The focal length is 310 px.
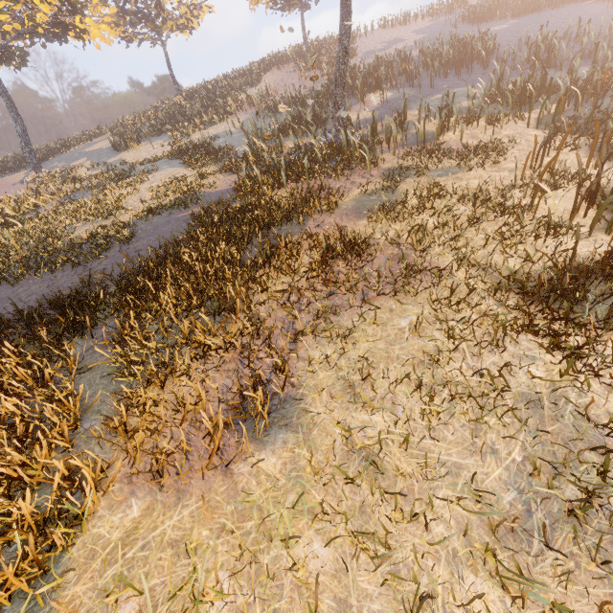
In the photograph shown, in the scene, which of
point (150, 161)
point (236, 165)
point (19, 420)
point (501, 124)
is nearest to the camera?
point (19, 420)

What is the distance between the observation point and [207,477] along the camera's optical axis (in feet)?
11.8

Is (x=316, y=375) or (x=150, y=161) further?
(x=150, y=161)

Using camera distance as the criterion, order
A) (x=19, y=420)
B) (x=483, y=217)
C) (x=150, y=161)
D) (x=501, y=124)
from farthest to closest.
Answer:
1. (x=150, y=161)
2. (x=501, y=124)
3. (x=483, y=217)
4. (x=19, y=420)

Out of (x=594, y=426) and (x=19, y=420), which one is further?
(x=19, y=420)

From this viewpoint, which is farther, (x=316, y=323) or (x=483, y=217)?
(x=483, y=217)

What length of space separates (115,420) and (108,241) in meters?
7.79

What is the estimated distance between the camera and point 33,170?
2317 centimetres

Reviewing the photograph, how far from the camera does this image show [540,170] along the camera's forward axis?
285 inches

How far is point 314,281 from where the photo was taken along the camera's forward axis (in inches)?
226

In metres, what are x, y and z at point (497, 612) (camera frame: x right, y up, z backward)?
(1.56, -2.50, -2.50)

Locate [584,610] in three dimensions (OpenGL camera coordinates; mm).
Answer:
(2186, -2389, -2408)

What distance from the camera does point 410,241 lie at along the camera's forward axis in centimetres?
646

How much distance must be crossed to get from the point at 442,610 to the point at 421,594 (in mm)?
282

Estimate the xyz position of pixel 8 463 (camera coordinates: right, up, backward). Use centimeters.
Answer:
(-394, -207, -405)

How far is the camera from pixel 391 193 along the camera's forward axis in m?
8.52

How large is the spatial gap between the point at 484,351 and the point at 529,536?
2.11 meters

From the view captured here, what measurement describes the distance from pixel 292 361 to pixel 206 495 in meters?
2.03

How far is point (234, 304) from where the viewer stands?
236 inches

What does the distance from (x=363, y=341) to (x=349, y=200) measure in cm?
535

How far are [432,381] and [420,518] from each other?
4.83 feet

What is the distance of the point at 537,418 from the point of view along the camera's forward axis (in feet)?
11.5

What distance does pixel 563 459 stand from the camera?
306cm
